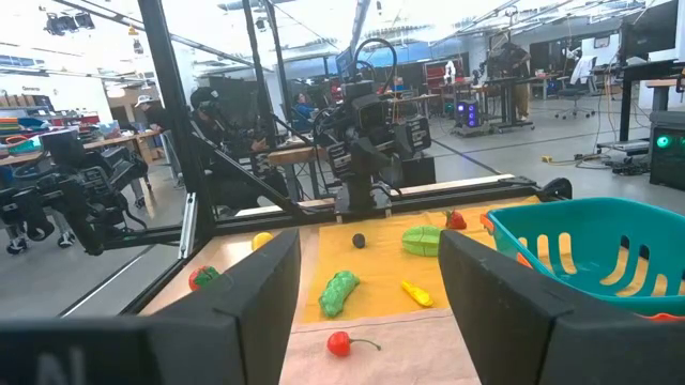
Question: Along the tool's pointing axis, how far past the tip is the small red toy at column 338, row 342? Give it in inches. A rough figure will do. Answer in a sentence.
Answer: Depth-wise, along the approach, the small red toy at column 338, row 342 lies in front of the fingers by 7 inches.

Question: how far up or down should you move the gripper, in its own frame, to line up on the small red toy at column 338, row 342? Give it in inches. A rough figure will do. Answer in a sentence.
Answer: For the arm to point straight at the small red toy at column 338, row 342, its up/down shift in the gripper's own frame is 9 inches down.

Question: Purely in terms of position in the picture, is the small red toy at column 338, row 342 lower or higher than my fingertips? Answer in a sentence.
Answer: In the picture, the small red toy at column 338, row 342 appears lower than the fingertips.

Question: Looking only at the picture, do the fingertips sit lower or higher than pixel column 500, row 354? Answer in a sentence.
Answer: The fingertips are higher in the picture.

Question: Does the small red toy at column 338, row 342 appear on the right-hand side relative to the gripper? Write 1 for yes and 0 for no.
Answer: 0

